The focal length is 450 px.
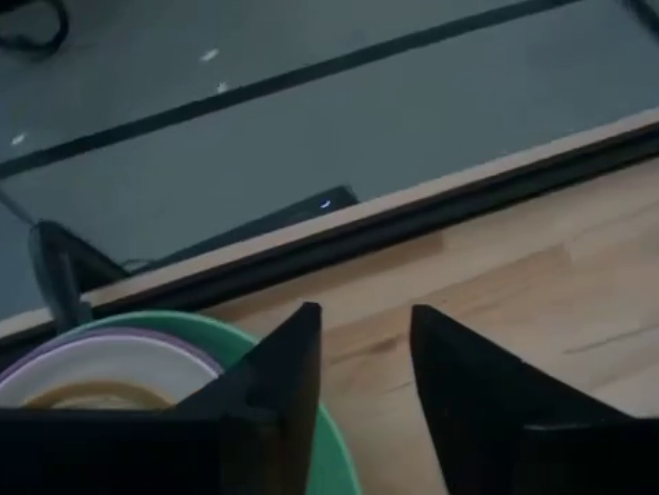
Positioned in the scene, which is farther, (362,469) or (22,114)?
(22,114)

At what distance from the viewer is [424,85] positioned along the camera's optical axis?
4.205ft

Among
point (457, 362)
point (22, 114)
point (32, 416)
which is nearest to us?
point (32, 416)

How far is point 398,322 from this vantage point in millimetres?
286

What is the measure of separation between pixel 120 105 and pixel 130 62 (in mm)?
167

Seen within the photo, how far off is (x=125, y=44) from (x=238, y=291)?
1.459 m

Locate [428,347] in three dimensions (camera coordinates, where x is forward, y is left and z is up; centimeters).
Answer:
(9.1, -2.0, -2.1)

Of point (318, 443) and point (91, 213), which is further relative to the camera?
point (91, 213)

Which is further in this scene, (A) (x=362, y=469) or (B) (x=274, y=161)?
(B) (x=274, y=161)

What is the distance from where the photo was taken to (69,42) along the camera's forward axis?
1.477 metres

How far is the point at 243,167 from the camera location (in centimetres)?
122.6

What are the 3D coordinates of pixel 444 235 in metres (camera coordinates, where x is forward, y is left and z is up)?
(0.307, -0.079, 0.008)

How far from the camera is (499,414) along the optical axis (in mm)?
64

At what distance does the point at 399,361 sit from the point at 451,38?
131.4 centimetres

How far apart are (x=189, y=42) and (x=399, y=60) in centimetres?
66.7

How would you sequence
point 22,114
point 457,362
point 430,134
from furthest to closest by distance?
point 22,114 > point 430,134 > point 457,362

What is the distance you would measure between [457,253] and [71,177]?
4.265 ft

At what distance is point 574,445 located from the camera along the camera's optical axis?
0.048m

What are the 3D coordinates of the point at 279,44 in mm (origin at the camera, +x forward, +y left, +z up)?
(1382, 152, 624)

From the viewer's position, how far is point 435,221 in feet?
1.002

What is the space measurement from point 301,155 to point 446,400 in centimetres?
117.9

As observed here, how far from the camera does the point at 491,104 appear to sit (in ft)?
4.039

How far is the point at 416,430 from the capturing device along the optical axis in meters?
0.259
